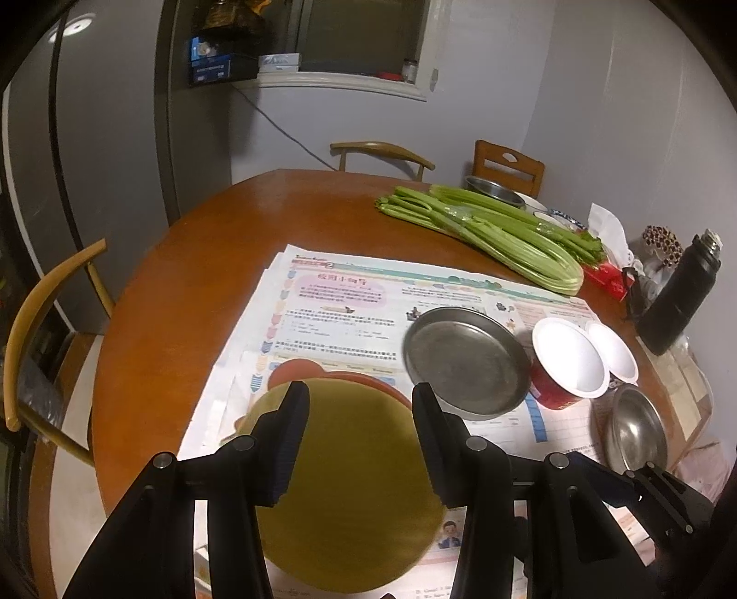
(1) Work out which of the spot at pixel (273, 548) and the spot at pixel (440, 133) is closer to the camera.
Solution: The spot at pixel (273, 548)
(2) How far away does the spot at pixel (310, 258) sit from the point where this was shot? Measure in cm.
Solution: About 37.7 cm
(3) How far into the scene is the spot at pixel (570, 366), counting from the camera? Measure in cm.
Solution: About 26.6 cm
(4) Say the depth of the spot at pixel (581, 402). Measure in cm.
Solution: About 25.6 cm
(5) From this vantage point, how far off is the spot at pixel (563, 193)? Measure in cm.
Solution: About 100.8 cm
